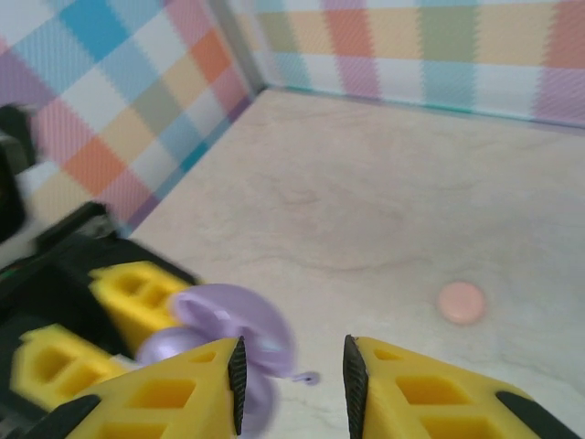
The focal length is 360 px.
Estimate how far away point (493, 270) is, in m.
0.433
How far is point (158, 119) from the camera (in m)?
0.752
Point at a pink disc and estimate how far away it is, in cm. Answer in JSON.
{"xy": [462, 301], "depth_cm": 40.7}
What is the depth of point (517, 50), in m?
0.496
